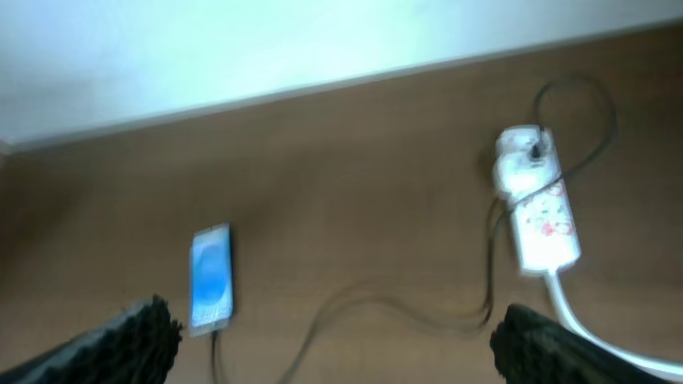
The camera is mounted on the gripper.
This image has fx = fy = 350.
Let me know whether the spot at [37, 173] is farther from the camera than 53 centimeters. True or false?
true
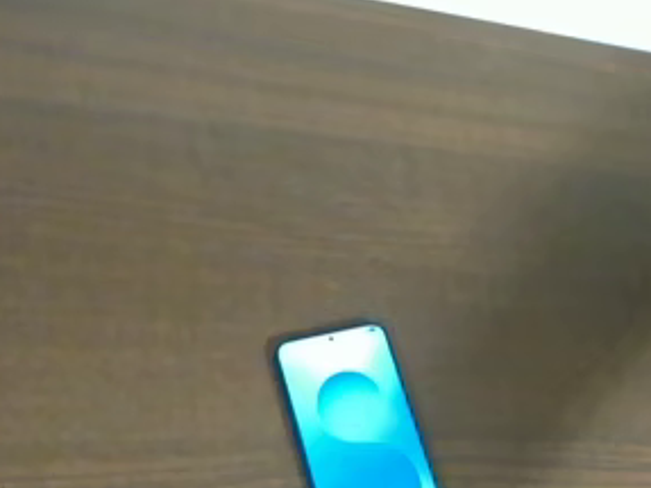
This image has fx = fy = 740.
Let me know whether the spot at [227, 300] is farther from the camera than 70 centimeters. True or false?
false
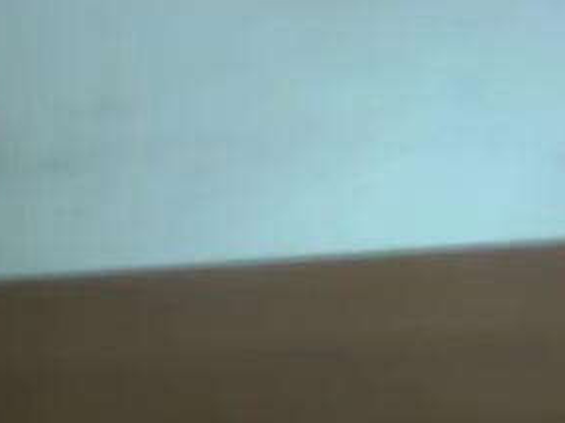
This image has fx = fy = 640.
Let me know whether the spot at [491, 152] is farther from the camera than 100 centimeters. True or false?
false
